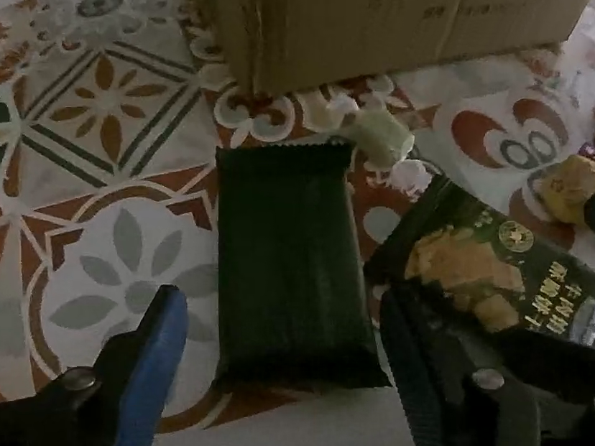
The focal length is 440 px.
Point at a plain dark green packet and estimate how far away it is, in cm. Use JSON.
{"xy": [291, 289], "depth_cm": 13.5}
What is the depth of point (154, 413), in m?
0.084
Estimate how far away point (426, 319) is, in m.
0.096
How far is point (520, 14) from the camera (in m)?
0.205
